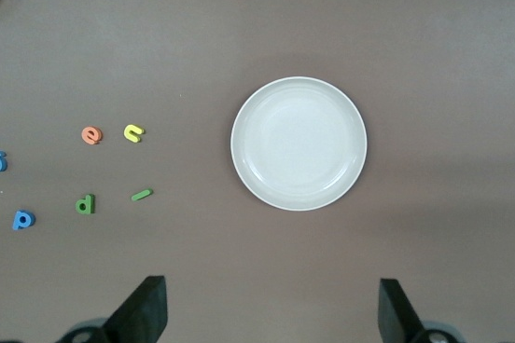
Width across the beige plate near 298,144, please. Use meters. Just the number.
0.199

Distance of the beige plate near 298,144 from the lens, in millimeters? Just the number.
547

